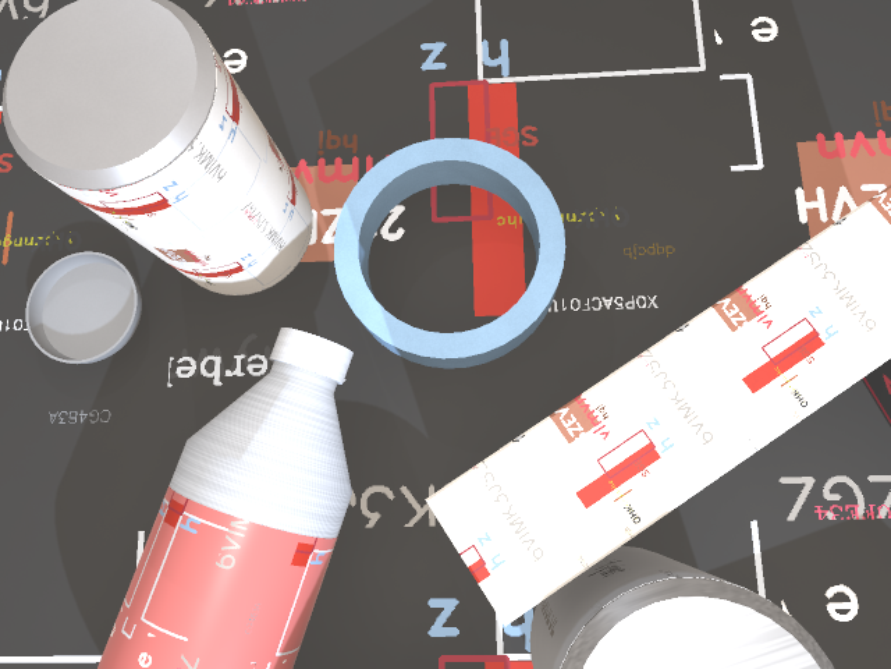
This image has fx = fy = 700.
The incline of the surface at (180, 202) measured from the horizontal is 90 deg.
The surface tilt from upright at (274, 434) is 58 deg.
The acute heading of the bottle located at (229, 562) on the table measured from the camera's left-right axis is 72 deg.
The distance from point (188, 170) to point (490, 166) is 13.1 centimeters.
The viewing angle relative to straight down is 13 deg.
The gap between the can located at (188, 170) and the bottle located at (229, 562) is 3.1 centimeters.
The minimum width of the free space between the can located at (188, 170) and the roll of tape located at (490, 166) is 1.6 centimeters.
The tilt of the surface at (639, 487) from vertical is 90 deg.
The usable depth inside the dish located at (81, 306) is 0.8 centimeters.
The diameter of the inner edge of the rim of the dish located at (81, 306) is 4.9 centimeters.
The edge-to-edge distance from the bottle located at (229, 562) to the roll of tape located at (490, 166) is 1.2 centimeters.
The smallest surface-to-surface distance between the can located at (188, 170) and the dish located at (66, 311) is 2.0 centimeters.
